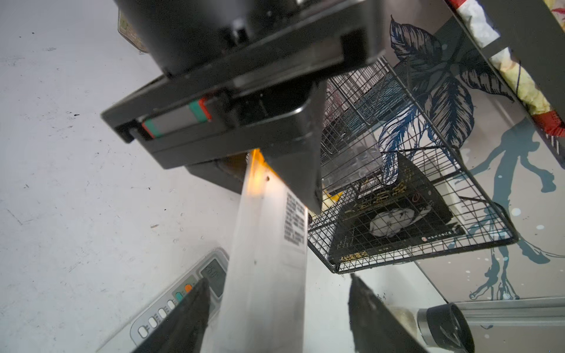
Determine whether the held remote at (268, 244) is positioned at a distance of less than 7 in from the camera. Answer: yes
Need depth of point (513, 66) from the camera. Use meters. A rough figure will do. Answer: approx. 0.34 m
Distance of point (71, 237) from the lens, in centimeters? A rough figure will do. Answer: approx. 19 cm
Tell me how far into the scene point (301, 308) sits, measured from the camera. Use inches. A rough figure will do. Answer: approx. 4 in
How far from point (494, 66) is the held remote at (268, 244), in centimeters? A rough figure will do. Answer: approx. 52 cm
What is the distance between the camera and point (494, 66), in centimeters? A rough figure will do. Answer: approx. 35 cm
